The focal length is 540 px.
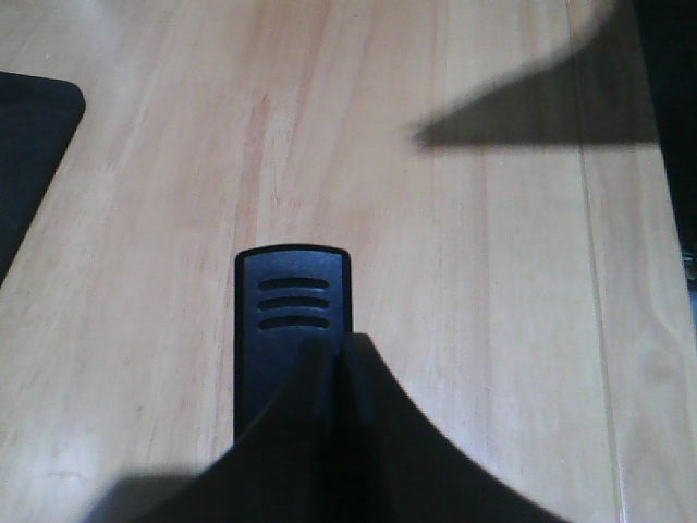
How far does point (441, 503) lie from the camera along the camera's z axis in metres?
0.06

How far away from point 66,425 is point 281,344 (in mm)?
129

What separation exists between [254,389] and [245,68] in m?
0.22

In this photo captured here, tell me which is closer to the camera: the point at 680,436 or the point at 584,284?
the point at 680,436

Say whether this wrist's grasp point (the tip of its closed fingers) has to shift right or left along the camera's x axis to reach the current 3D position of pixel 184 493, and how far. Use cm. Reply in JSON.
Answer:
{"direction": "left", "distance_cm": 1.8}

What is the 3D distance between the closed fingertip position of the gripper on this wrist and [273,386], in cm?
2.2

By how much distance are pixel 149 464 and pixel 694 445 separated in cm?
20.4

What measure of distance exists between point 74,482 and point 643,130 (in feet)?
0.99

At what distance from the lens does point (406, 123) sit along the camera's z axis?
0.28m

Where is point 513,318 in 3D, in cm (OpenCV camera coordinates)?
(7.5, 3.2, 22.8)

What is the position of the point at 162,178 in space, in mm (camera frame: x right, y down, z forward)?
(-86, -32, 272)

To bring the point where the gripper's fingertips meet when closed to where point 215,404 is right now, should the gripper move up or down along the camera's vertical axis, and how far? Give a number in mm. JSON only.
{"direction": "down", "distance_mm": 34}

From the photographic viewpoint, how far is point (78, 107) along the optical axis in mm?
274

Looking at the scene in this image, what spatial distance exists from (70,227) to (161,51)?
124 mm

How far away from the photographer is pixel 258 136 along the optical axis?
0.28 metres

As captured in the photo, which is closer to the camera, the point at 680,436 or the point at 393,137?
the point at 680,436

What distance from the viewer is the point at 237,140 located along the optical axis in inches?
11.10

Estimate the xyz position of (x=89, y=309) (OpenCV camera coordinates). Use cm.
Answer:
(-10.6, 3.0, 23.8)

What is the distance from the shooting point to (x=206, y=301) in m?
0.24

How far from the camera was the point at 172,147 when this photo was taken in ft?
0.93

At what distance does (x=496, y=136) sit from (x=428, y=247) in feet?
0.24

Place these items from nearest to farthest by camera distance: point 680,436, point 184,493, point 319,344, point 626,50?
point 184,493, point 319,344, point 680,436, point 626,50

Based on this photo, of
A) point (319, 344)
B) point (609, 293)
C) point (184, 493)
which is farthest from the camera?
point (609, 293)

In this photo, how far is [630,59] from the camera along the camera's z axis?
0.983ft

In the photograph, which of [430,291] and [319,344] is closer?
[319,344]

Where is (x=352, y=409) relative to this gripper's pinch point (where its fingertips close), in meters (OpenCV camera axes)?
(0.003, -0.003, -0.031)

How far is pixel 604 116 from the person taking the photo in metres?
0.28
